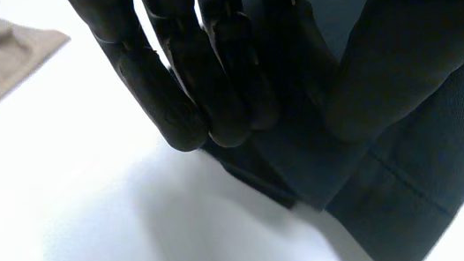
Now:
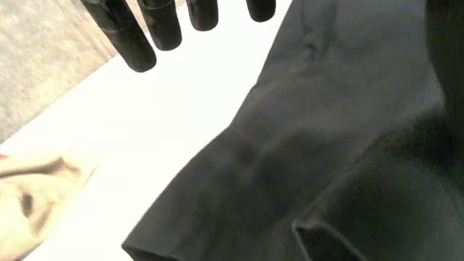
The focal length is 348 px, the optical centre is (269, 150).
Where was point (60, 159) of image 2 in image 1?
[9, 32]
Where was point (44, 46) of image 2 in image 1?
out of view
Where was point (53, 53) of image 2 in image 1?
out of view
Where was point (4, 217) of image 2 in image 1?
out of view
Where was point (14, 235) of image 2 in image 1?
out of view
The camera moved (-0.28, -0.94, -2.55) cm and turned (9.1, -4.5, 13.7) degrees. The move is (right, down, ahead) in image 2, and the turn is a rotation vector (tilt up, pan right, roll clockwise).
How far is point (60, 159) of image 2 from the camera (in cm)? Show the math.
Same point in image 1: (9, 32)
Lens distortion: small
Corrected for the turn = (9, 32) rotated by (-9.1, 4.5, -13.7) degrees = (43, 151)
Shift in x = 43 − 60 = -17 px
Pixels from centre = 43 − 269 = -226 px
Depth = (focal length × move right − pixels from centre × move ahead) / shift = (348 × (-0.28) − (-226) × (-2.55)) / (-17) = (-97.44 − 576.3) / (-17) = -673.74 / (-17) = 39.6 cm
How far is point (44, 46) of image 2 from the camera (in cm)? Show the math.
Same point in image 1: out of view, so can't triangulate
Depth ≈ 60.1 cm
